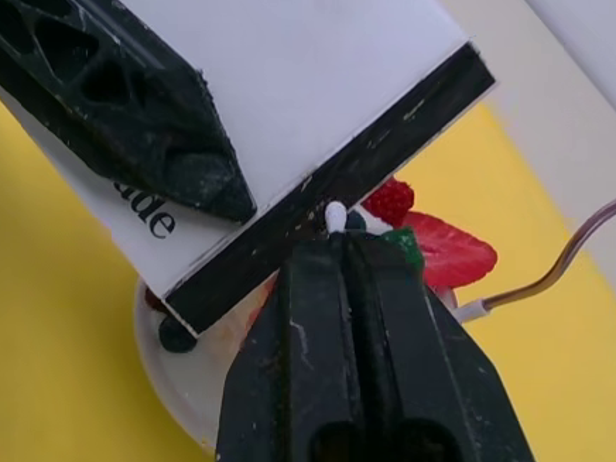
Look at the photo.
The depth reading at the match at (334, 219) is 11.4 cm.
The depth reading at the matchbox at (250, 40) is 11.2 cm.
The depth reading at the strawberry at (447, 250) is 18.4 cm.
